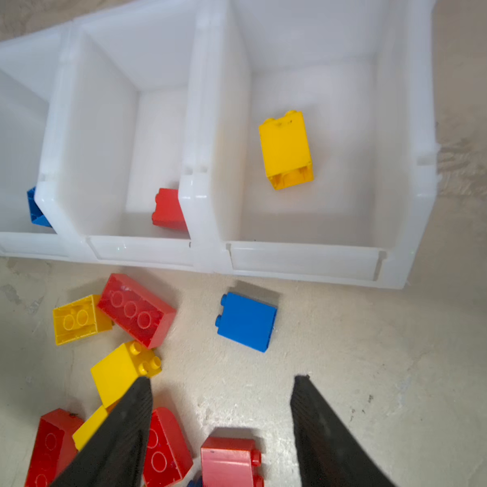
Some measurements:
Query: Which of the yellow lego at pixel column 281, row 134 or the red lego at pixel column 141, row 313 sits with a smaller gap to the image's upper border?
Result: the yellow lego
Query: If you edit the photo so the blue lego at pixel column 246, row 320 and the red lego at pixel column 141, row 313 trade places, would the red lego at pixel column 141, row 313 then be on the left or right of the blue lego at pixel column 246, row 320?
Result: right
Query: Which direction, left or right, should a viewer glance to move from the red lego at pixel column 141, row 313 over to the yellow lego at pixel column 281, row 134 in this picture?
Result: right
Query: If the picture were mirrored top-to-bottom, would the red lego at pixel column 141, row 313 then sit nearer the top edge than the yellow lego at pixel column 281, row 134?
Result: yes
